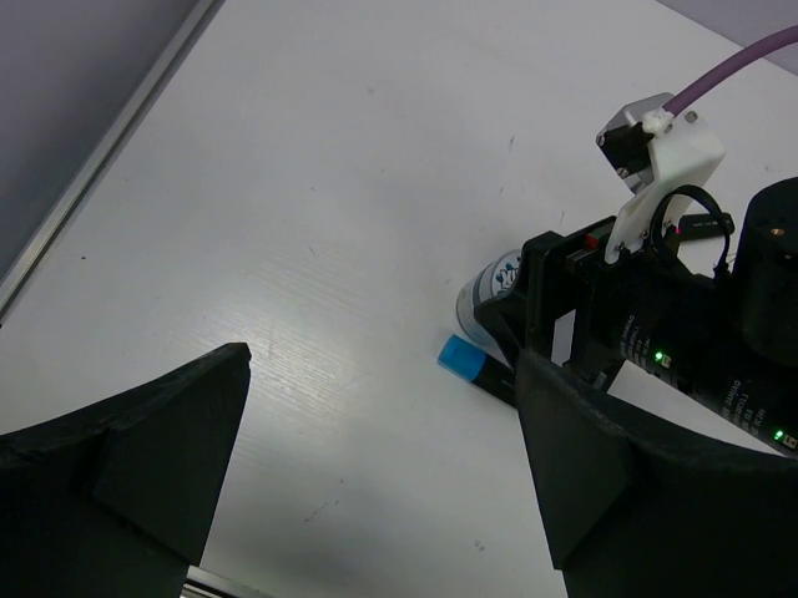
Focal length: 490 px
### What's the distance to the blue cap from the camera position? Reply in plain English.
Its depth is about 39.1 cm.

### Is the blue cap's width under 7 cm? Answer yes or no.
yes

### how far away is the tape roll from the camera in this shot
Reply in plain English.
Roughly 35.8 cm from the viewpoint.

